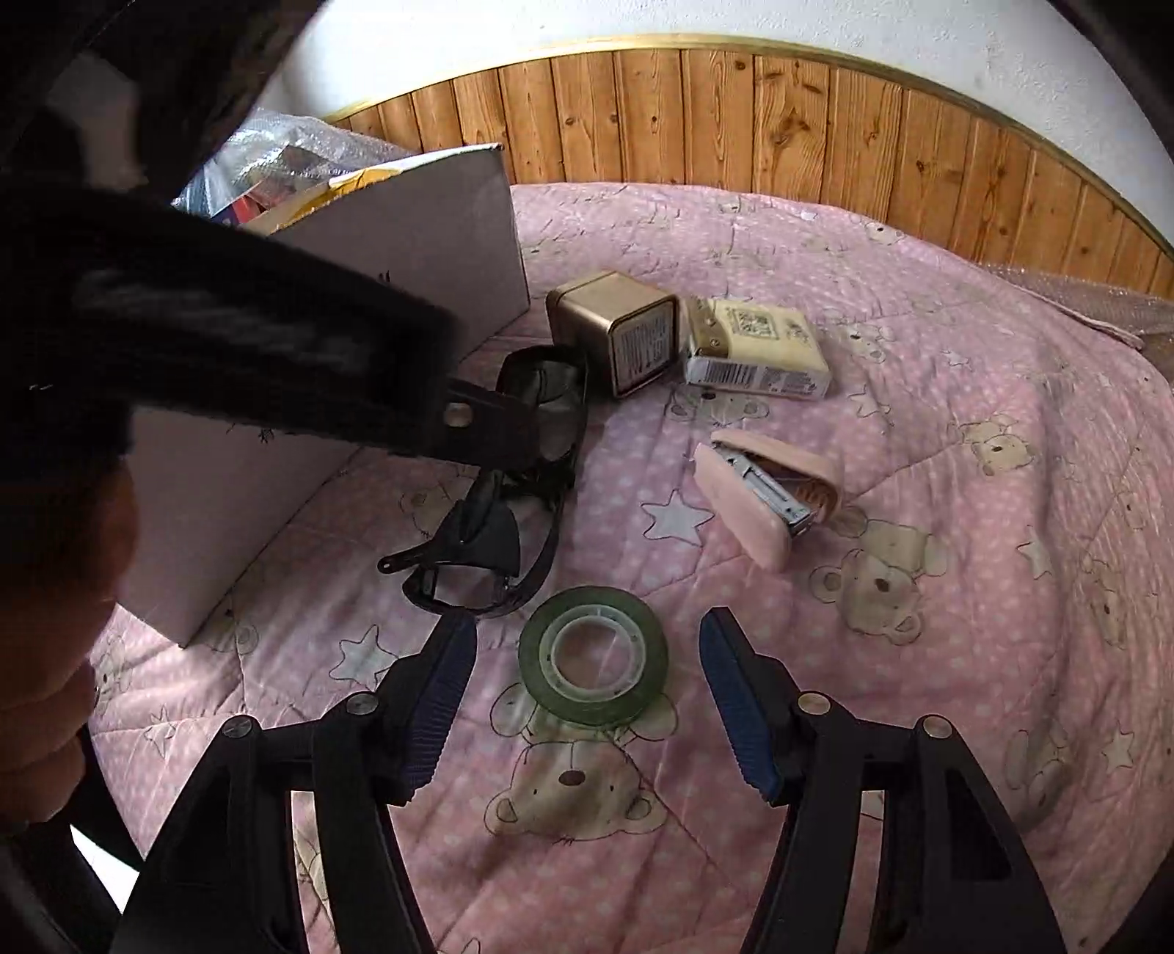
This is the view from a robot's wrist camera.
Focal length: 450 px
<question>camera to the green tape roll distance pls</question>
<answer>12.8 cm</answer>
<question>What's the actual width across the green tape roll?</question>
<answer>4.8 cm</answer>
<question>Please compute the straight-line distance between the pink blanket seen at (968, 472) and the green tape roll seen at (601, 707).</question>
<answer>21.1 cm</answer>
